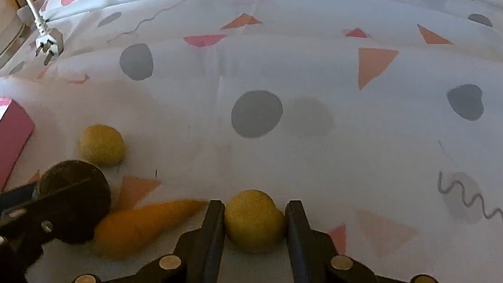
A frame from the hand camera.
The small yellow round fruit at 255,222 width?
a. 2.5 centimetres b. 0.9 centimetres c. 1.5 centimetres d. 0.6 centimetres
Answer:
a
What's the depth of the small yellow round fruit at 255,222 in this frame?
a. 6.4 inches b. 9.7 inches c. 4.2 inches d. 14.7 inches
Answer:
c
